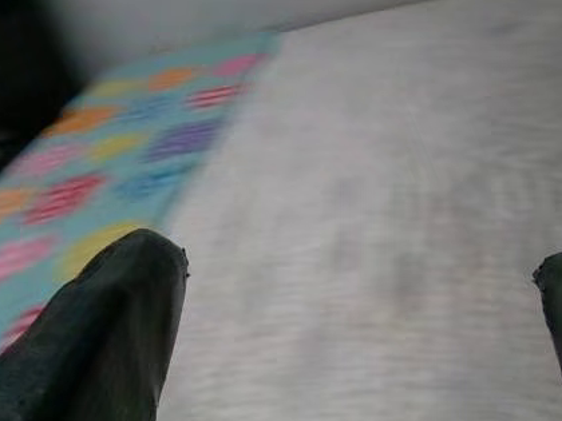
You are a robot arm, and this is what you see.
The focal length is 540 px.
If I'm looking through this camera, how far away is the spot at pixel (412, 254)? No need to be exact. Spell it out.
Fifty-six centimetres

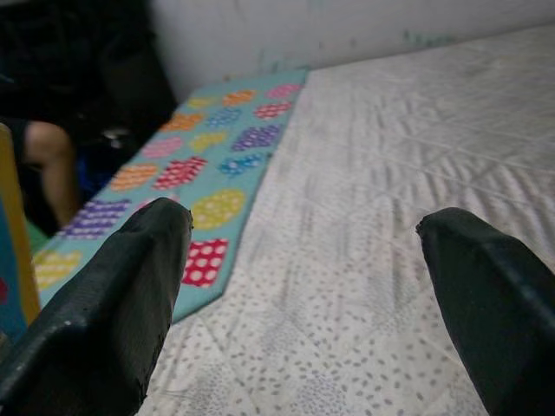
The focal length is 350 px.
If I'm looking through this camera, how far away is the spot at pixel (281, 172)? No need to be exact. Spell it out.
Seventy-nine centimetres

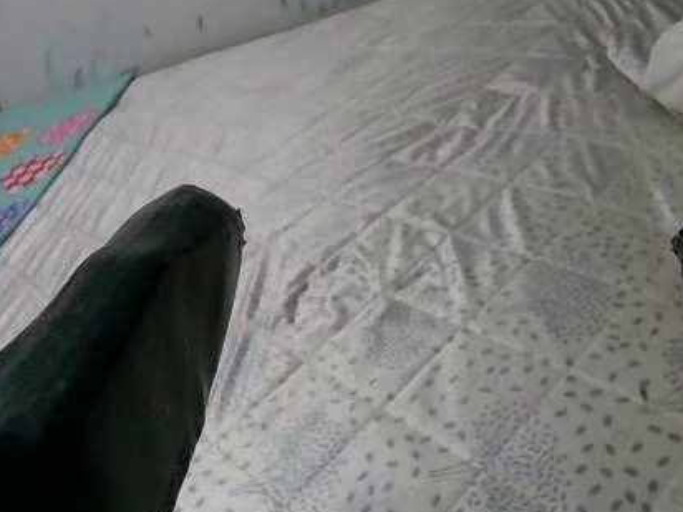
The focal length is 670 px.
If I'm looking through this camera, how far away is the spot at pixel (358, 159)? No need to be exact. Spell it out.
Eighty-four centimetres

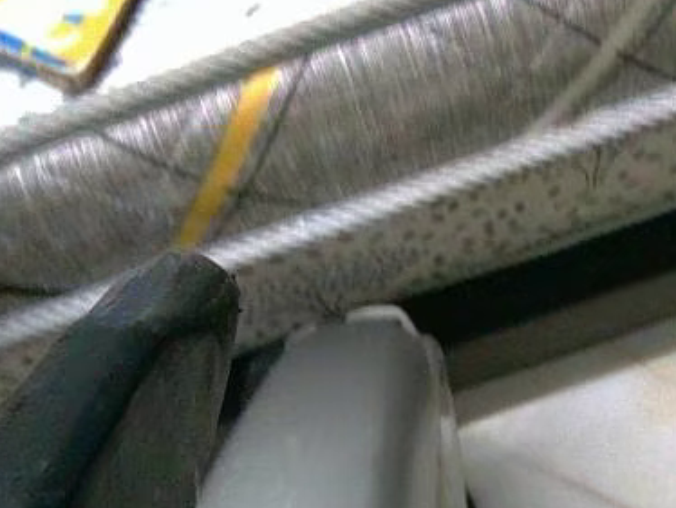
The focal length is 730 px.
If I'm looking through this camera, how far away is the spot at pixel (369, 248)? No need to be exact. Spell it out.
Thirty centimetres

